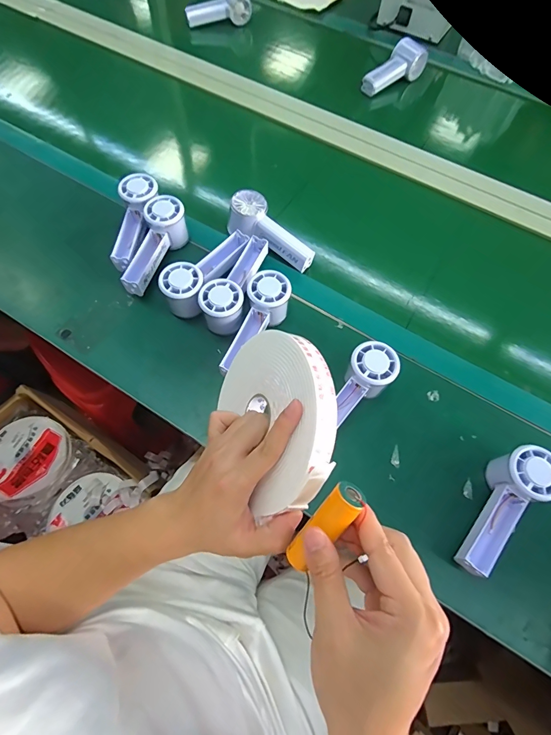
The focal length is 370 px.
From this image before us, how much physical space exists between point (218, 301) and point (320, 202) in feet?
3.969

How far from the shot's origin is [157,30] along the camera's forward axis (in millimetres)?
1219

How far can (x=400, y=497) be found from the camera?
43.6cm

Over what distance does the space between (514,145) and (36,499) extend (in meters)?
1.731

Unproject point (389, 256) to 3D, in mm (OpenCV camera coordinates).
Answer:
(449, -437, 1450)

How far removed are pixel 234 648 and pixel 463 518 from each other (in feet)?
1.021

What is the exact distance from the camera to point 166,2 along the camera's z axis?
3.755ft

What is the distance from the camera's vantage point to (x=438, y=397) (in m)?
0.490

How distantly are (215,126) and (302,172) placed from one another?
426mm

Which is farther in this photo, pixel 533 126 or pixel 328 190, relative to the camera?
pixel 328 190

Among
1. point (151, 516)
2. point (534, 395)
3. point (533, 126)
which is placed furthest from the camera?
point (533, 126)

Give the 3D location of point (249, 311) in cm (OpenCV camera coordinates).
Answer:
(-3.5, -7.5, 49.5)

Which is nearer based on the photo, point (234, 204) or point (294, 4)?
point (234, 204)

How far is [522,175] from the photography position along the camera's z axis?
4.080ft

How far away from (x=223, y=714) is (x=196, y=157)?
69.93 inches

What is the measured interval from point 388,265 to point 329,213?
0.323 metres

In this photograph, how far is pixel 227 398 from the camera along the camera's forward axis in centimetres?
36.2

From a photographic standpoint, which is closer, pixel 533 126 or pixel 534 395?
pixel 534 395

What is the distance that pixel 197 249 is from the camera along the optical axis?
609 millimetres

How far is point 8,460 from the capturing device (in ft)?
2.801

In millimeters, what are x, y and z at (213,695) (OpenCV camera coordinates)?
(-58, 305, 344)

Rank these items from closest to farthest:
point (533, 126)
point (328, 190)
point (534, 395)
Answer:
point (534, 395) → point (533, 126) → point (328, 190)

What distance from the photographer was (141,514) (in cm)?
32.6
